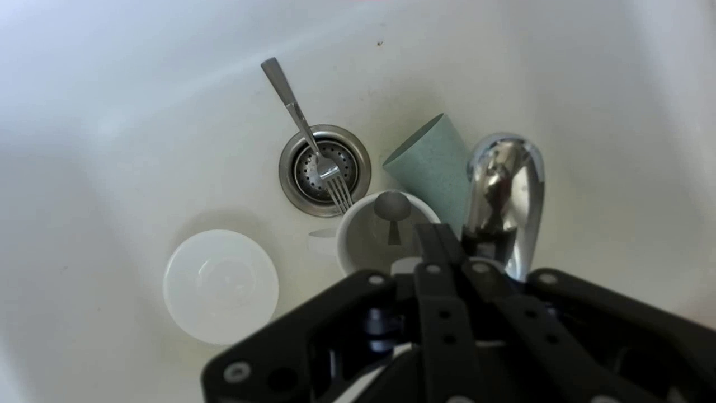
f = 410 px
Q: is the surface at [287, 366] nearer to camera compared to the surface at [565, 226]
(Y/N)
A: Y.
Q: Is the surface at [697, 351] further away from the camera than the surface at [409, 145]? (Y/N)
A: N.
Q: Please tell me whether the surface at [406, 167] or the surface at [284, 214] is farther from the camera.
A: surface at [284, 214]
Q: Tell me how far it is between the surface at [565, 226] and the surface at [284, 214]. (in mm) A rough figure will do. Digits only.
A: 333
